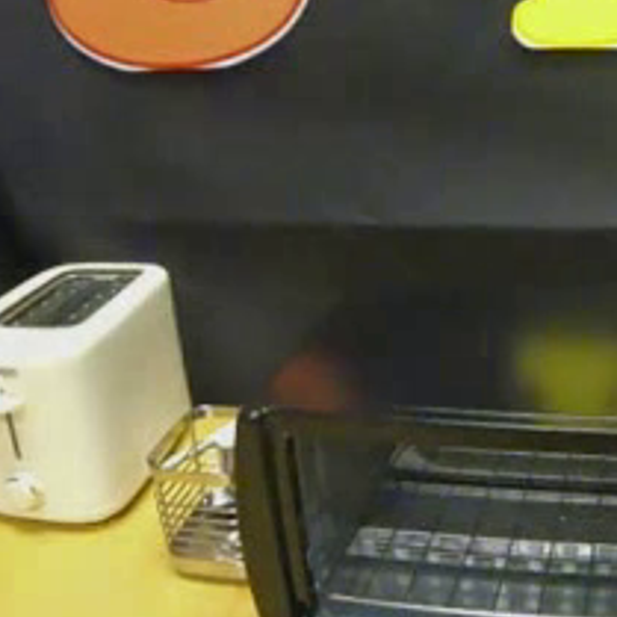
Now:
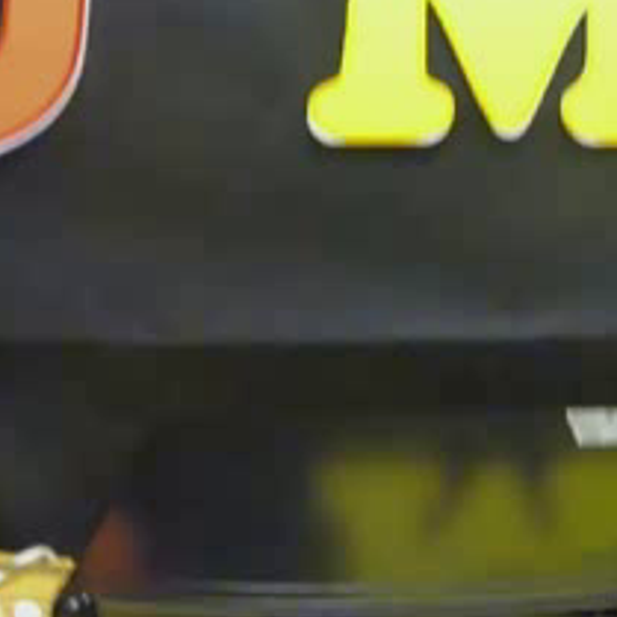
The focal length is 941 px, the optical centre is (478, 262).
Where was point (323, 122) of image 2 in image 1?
[526, 31]
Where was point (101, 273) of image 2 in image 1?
[335, 166]
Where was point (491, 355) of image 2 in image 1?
out of view
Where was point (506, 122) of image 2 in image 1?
out of view
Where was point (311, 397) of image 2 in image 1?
[518, 279]
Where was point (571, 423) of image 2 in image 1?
out of view
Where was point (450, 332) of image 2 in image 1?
out of view
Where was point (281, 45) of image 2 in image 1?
out of view
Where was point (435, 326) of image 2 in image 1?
out of view
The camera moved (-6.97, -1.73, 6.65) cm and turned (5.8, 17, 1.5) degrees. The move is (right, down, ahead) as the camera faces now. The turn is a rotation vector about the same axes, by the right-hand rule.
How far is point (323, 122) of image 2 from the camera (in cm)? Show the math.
Same point in image 1: (526, 31)
Lens distortion: too large to triangulate
Depth ≈ 65.1 cm
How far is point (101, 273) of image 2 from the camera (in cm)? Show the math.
Same point in image 1: (335, 166)
Lens distortion: too large to triangulate
Depth ≈ 63.1 cm
